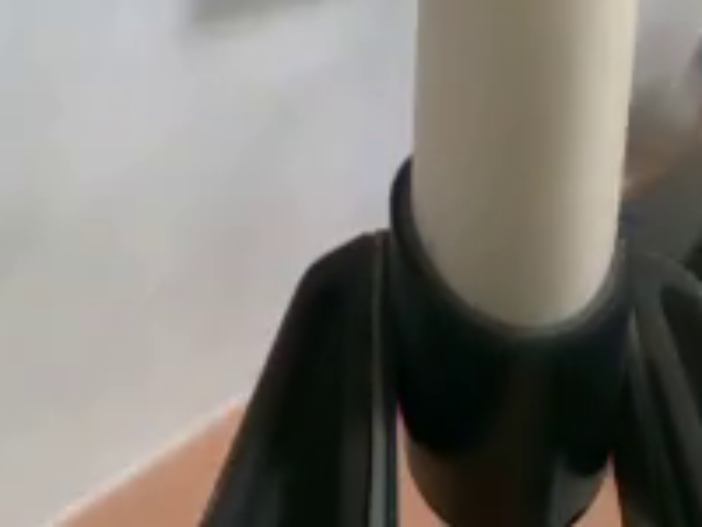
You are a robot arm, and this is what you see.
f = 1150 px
What depth does the camera see the spot at (131, 321) at?
Approximately 0.855 m.
need distance the spot at (103, 472) to the spot at (131, 321)
Approximately 0.119 m.
Measured from the camera, is the spot at (226, 275) farther than the spot at (26, 381)?
Yep.
what is distance of the spot at (279, 5) to the camera
Approximately 0.891 m.
